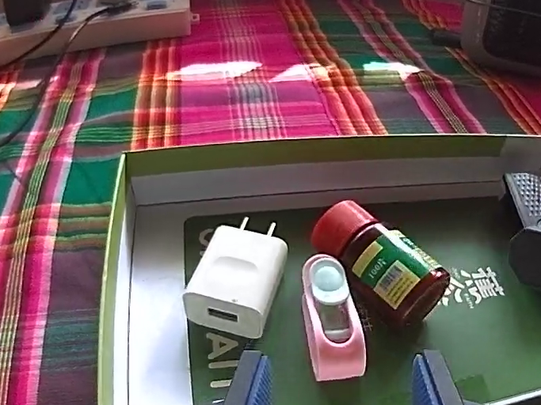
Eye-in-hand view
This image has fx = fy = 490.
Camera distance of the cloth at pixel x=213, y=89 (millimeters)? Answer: Around 316mm.
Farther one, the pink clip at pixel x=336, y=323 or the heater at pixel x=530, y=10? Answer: The heater lies farther out.
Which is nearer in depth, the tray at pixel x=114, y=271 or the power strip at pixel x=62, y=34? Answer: The tray is nearer the lens.
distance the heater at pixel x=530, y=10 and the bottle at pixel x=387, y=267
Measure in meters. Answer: ~0.299m
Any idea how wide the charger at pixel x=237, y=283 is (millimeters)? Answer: Somewhere near 34mm.
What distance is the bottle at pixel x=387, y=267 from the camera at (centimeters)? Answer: 19.2cm or so.
